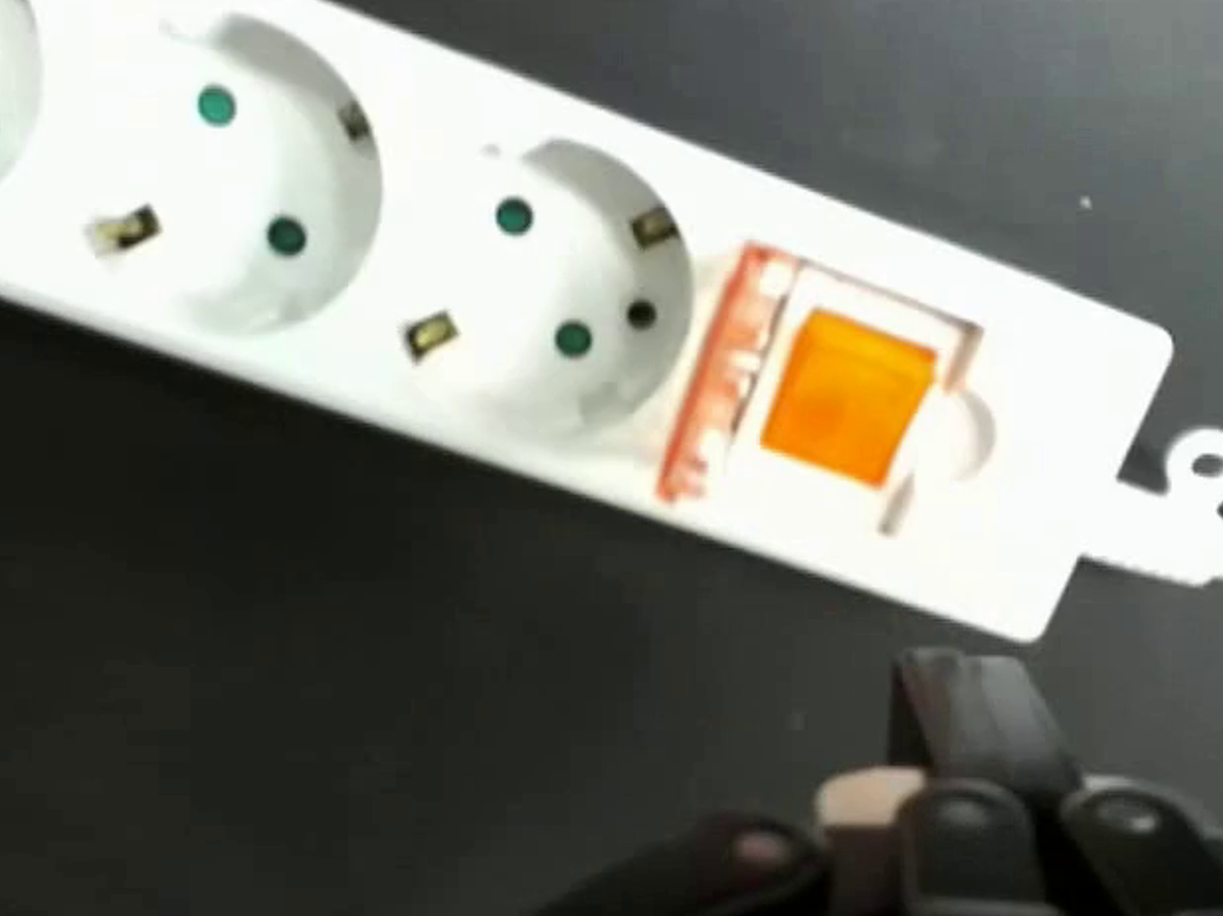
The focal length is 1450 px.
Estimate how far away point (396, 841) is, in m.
0.259
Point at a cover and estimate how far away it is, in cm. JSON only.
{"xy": [721, 380], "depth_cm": 19.7}
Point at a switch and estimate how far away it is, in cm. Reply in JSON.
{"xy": [849, 396], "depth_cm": 20.0}
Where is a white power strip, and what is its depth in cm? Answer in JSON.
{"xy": [1026, 568], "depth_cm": 21.3}
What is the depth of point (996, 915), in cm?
10.5
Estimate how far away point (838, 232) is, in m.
0.190
